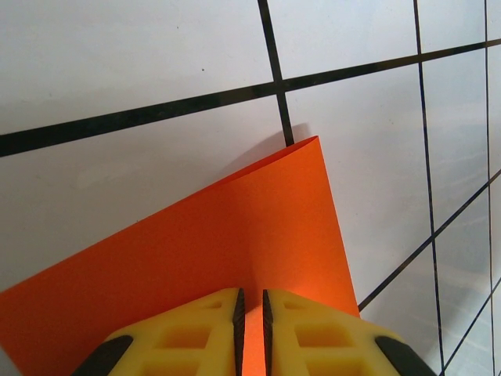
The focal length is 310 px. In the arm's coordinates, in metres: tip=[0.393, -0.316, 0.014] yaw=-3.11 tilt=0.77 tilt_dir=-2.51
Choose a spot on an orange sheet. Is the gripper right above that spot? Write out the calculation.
Orange sheet: pixel (235, 227)
Spot straight below the gripper: (252, 301)
Offset right in the image ≈ -0.007 m
Offset up in the image ≈ 0.024 m
Image right, in the arm's axes = (cos(yaw), sin(yaw)) = (cos(-3.11), sin(-3.11)) = (-1.000, -0.032)
Image up, in the arm's axes = (-sin(yaw), cos(yaw)) = (0.032, -1.000)
Move = offset right × image right + offset up × image up = -0.007 × (-1.000, -0.032) + 0.024 × (0.032, -1.000) = (0.008, -0.024) m
New position = tip + move = (0.393, -0.316) + (0.008, -0.024) = (0.401, -0.340) m
Length of the move = √(0.008² + (-0.024)²) = 0.025 m
Lined up (within 0.02 m)? 0.025 ≥ 0.02, so no
